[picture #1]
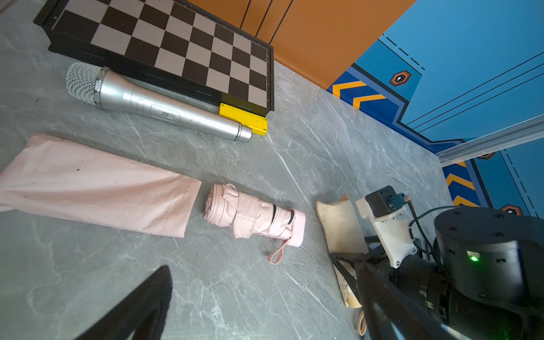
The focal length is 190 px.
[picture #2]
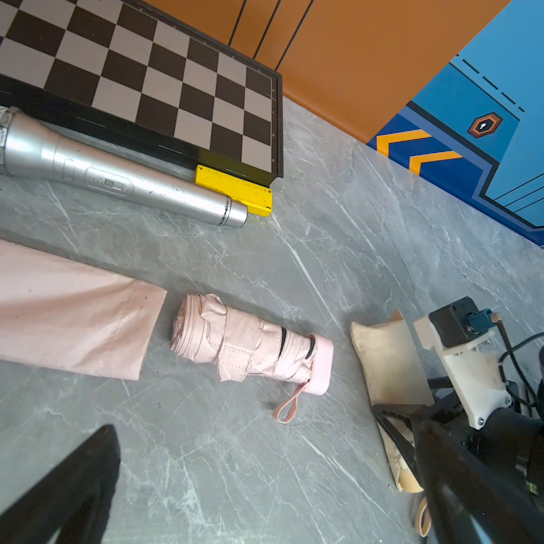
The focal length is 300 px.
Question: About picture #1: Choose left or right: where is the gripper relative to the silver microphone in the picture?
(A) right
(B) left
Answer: A

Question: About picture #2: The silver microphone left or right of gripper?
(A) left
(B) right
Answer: A

